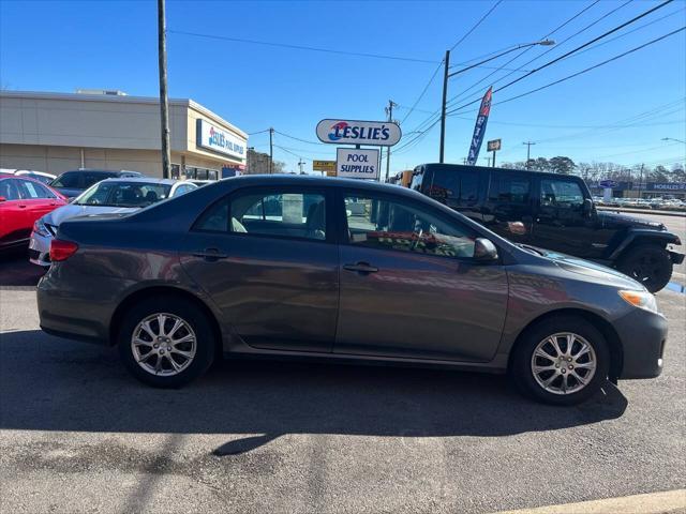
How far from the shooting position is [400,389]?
4016 mm

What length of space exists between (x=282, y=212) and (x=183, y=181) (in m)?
6.56

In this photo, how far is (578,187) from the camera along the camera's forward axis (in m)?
8.37

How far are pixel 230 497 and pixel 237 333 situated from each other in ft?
4.53

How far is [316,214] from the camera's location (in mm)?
3826

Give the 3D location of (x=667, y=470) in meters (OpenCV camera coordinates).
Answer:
(1.98, 1.30, 2.99)

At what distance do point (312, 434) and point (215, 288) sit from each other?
1.28m

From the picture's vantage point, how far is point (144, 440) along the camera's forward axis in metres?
3.11

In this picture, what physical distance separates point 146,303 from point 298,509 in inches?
79.2

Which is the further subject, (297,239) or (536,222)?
(536,222)

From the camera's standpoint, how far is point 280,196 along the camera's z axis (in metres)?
3.89

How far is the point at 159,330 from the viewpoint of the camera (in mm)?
3764

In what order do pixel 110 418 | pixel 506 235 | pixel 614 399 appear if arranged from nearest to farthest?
pixel 110 418
pixel 614 399
pixel 506 235

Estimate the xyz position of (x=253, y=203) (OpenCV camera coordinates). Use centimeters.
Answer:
(-71, -42, 387)

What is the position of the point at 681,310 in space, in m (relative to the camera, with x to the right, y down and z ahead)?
(5.07, 0.80, 7.35)

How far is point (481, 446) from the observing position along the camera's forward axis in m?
3.20

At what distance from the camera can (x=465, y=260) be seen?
3.68 meters

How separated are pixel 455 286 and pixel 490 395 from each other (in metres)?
1.04

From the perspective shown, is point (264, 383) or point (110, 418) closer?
point (110, 418)

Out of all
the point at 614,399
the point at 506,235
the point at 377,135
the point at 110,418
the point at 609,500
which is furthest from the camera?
the point at 377,135

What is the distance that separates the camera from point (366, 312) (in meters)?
3.67

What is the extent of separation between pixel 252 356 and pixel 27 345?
8.11 ft

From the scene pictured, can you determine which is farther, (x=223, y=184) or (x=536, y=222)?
(x=536, y=222)
